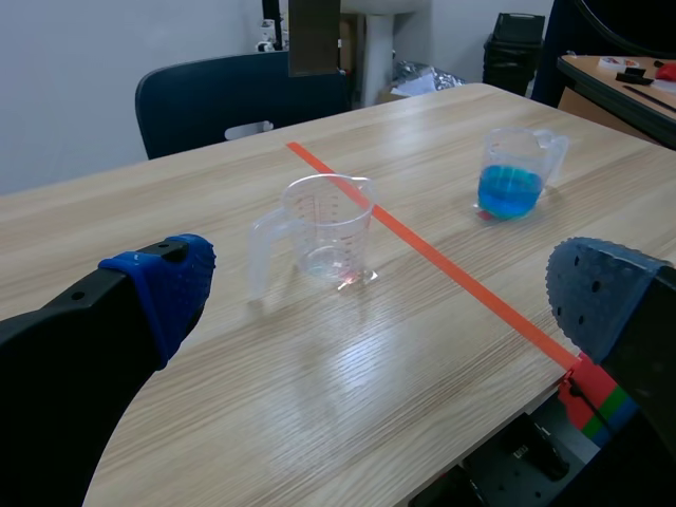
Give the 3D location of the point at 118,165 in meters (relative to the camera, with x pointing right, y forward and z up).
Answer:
(-0.687, 1.271, 0.295)

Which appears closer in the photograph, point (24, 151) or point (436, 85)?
point (24, 151)

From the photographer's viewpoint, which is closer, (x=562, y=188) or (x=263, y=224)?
(x=263, y=224)

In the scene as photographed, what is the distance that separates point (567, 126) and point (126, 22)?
47.95 inches

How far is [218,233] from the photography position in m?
0.502

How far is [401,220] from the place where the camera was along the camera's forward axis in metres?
0.526

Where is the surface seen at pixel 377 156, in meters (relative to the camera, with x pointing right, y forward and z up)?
(0.057, 0.659, 0.165)

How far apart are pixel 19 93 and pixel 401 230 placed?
1.018 meters

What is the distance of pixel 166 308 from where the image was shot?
93 mm

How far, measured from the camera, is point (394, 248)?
482mm

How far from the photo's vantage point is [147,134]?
29.49 inches

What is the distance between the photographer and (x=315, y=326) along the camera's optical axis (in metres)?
0.392

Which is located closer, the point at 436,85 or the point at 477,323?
the point at 477,323

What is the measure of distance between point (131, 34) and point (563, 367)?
4.641 ft

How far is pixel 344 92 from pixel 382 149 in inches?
13.48

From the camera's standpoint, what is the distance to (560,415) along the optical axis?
0.544 meters

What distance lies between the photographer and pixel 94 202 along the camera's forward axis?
56.2 centimetres

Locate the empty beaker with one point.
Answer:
(327, 227)
